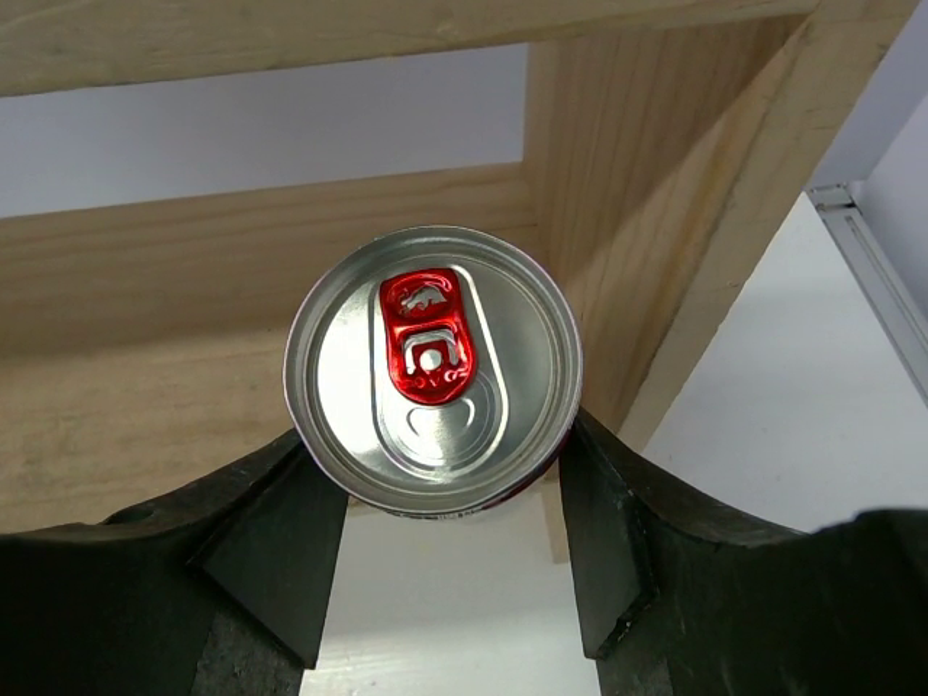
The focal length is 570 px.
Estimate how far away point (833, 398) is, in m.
0.490
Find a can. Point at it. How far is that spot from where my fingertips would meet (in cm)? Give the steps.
Where the fingertips would meet: at (455, 415), depth ≈ 14.9 cm
Can: at (432, 358), depth ≈ 9.6 cm
Forward = object depth - fingertip depth = 9.6 - 14.9 = -5.3 cm
Right of the fingertips ≈ -0.2 cm
Down from the fingertips ≈ -1.6 cm
Straight-line distance = sqrt(forward^2 + right^2 + down^2) = sqrt((-5.3)^2 + (-0.2)^2 + (-1.6)^2) = 5.5 cm
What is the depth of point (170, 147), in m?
0.494
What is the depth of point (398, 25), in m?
0.074
